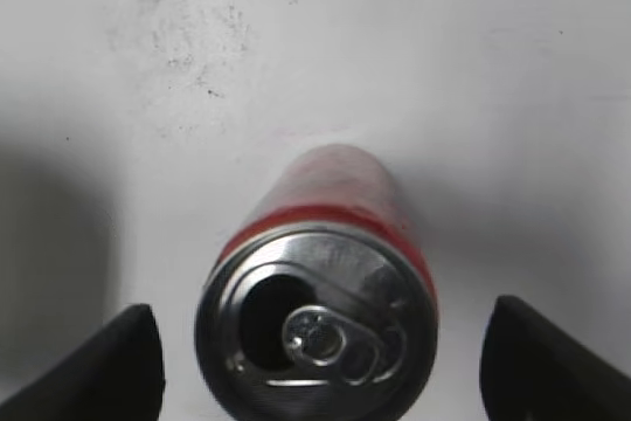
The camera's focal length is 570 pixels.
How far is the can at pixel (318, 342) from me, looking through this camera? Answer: About 5.0 inches
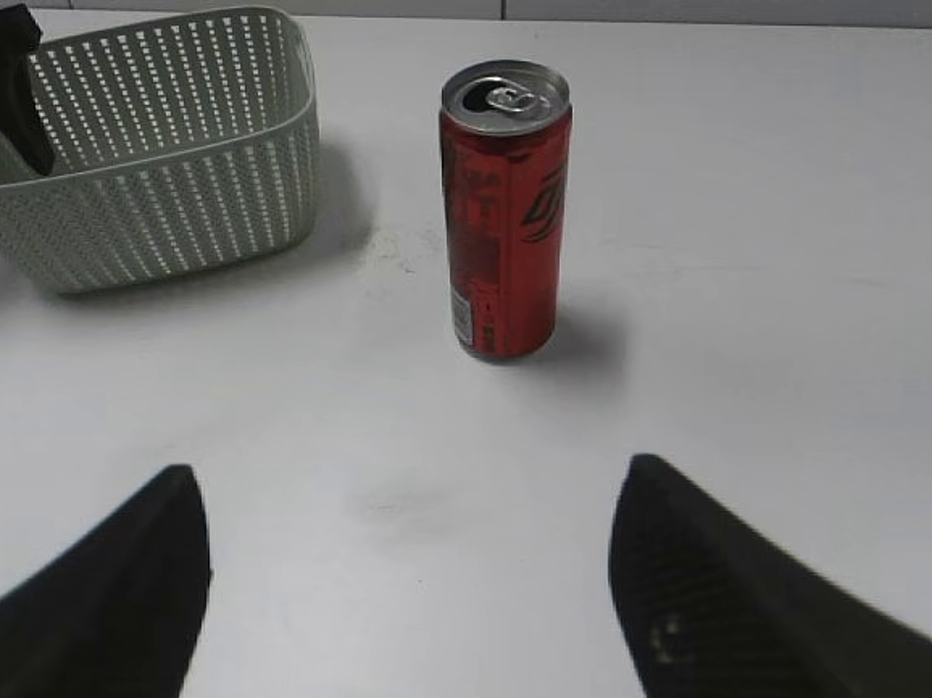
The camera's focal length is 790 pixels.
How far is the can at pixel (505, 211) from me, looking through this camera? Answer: About 12.7 inches
